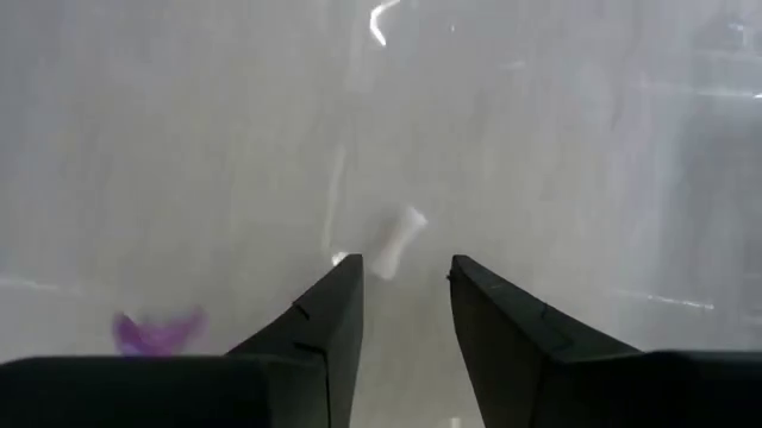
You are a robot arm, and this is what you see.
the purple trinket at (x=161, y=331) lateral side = left
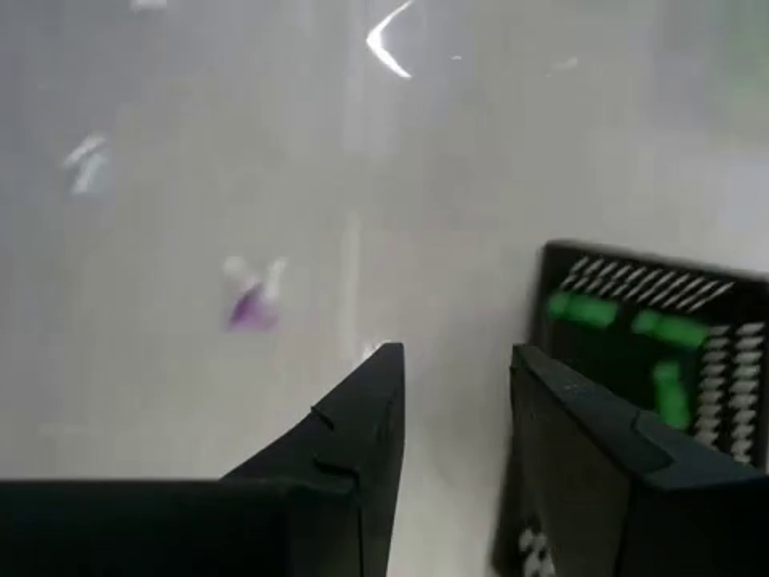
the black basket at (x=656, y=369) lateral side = right
